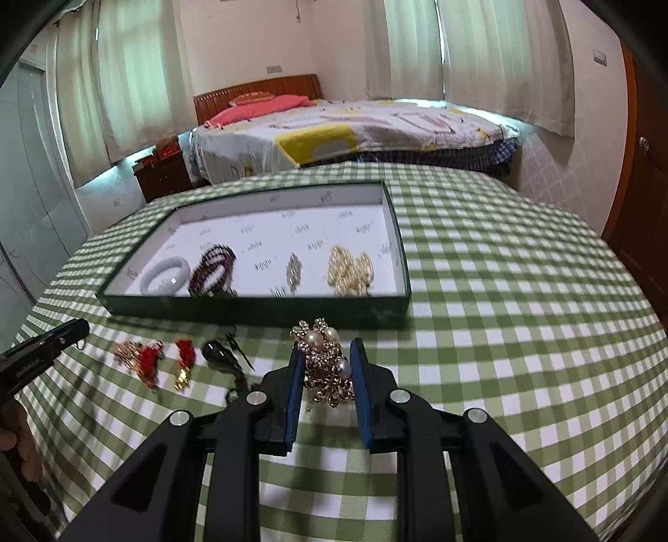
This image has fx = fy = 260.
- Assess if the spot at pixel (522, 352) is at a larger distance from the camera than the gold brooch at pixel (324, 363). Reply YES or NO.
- YES
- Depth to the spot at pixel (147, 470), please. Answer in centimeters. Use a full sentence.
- The camera is separated from the spot at pixel (147, 470) by 4.3 cm.
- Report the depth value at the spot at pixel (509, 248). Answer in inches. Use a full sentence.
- The spot at pixel (509, 248) is at a depth of 9.4 in.
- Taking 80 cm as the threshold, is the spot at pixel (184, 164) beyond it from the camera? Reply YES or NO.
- YES
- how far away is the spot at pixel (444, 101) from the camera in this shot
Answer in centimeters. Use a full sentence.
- From the lens, the spot at pixel (444, 101) is about 126.4 cm away.
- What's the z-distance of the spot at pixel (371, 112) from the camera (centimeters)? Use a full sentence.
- The z-distance from the camera to the spot at pixel (371, 112) is 88.2 cm.
